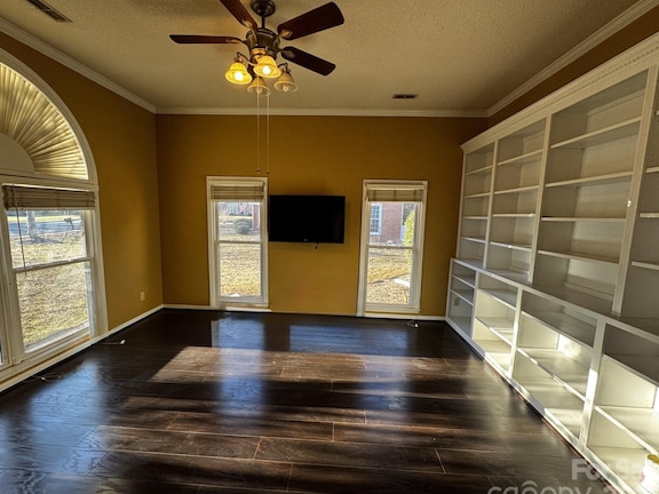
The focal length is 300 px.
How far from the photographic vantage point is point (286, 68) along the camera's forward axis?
7.03ft

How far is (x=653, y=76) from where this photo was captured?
169 cm

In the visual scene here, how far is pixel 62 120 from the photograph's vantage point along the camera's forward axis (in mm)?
2856

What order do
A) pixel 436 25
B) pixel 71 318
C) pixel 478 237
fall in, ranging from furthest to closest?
pixel 478 237
pixel 71 318
pixel 436 25

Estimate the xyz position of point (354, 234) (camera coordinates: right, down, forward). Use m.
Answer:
(0.35, -0.17, 4.34)

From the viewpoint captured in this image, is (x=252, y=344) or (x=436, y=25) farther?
(x=252, y=344)

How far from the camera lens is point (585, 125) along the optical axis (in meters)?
2.52

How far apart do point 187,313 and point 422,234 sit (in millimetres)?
3652

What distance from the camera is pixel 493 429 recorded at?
2.18 meters

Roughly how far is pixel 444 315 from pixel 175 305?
13.5 ft

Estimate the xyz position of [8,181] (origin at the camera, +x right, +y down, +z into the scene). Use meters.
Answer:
(-2.60, -0.53, 2.38)

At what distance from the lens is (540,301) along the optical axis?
108 inches

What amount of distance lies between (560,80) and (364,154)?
2.16 metres

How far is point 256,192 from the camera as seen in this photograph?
4321 millimetres

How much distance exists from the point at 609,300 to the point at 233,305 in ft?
14.1

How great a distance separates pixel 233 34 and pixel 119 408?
3.08 metres

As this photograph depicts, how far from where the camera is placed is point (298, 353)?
10.6 ft

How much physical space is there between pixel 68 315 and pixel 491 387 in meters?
4.26

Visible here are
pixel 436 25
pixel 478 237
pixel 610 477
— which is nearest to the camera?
pixel 610 477

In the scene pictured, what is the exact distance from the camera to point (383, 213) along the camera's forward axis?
434 cm

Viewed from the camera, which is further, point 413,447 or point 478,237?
point 478,237

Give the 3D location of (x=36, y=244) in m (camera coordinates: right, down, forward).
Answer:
(-2.69, -0.02, 2.68)

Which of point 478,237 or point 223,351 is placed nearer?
point 223,351
